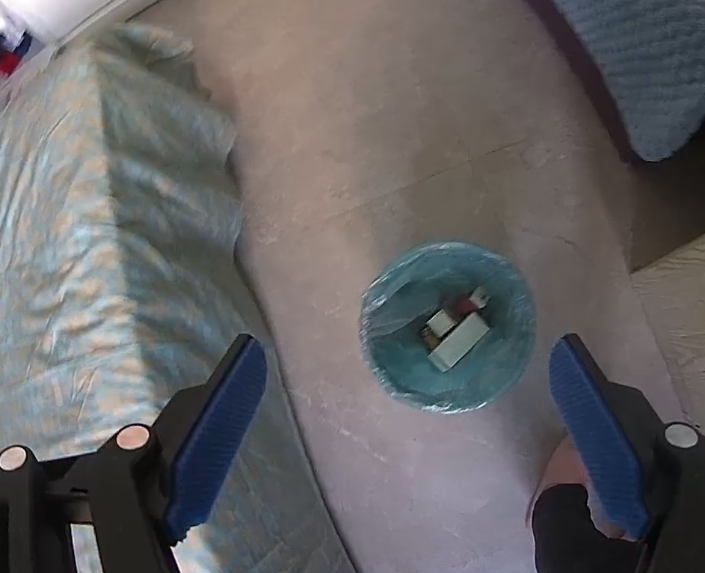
The image puts point <22, 277> at a depth of 0.593 m.
Relative to the camera, point <186, 558> sits at a depth of 0.479 m.
Out of point <650, 480> and point <365, 28>, closest to the camera is point <650, 480>.
In this image, the depth of point <224, 298> is roughly 0.786 m.
A straight line from point <186, 558> to point <365, 28> would be 1.117 m long.
Comparing point <362, 200> with point <190, 199>, the object at greater depth is point <362, 200>.
